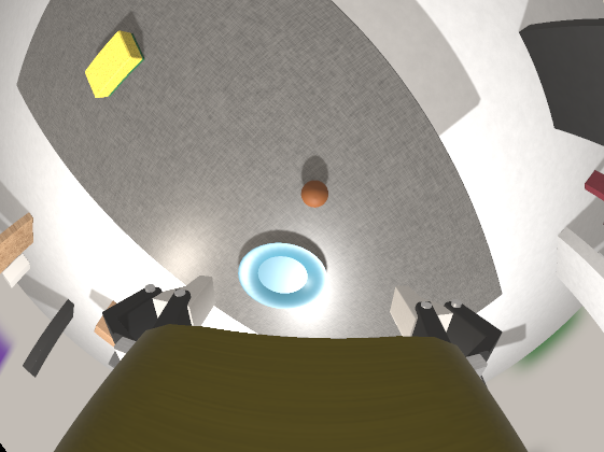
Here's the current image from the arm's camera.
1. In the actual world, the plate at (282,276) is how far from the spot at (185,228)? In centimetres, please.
20.1
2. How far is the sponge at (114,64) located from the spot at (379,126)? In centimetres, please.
41.7
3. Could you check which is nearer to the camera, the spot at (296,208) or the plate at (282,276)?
spot at (296,208)
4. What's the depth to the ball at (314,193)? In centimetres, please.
32.3
